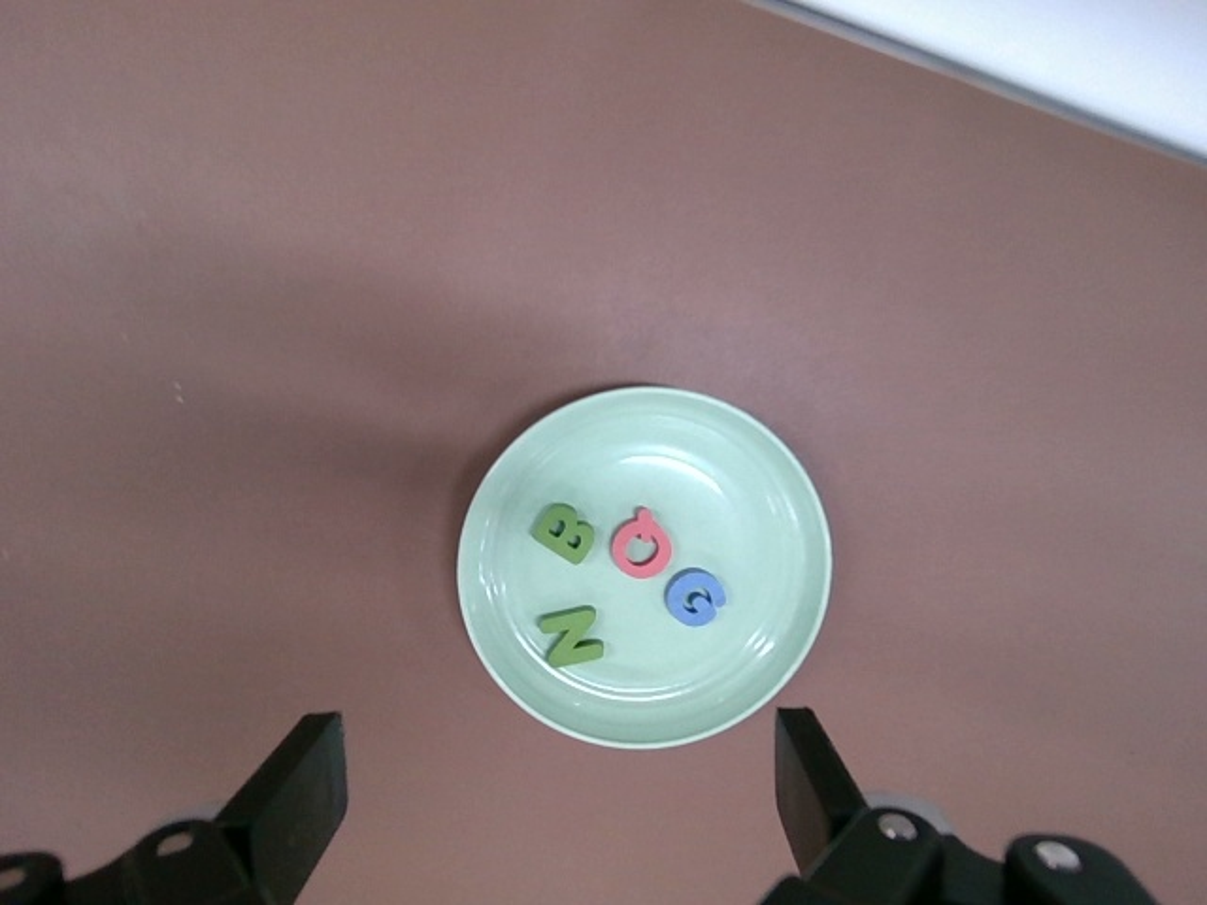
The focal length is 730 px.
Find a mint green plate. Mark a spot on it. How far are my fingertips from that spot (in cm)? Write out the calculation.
Where the fingertips would meet: pixel (559, 721), depth: about 16.4 cm
Mint green plate: pixel (676, 453), depth: about 39.5 cm
Ahead = object depth - fingertip depth = 39.5 - 16.4 = 23.1 cm
Right of the fingertips: about 4.8 cm
Down from the fingertips: about -6.1 cm
Straight-line distance = sqrt(ahead^2 + right^2 + down^2) = sqrt(23.1^2 + 4.8^2 + (-6.1)^2) = 24.4 cm
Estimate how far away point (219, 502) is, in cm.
38.9
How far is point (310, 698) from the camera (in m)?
0.408
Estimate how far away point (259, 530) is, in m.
0.393
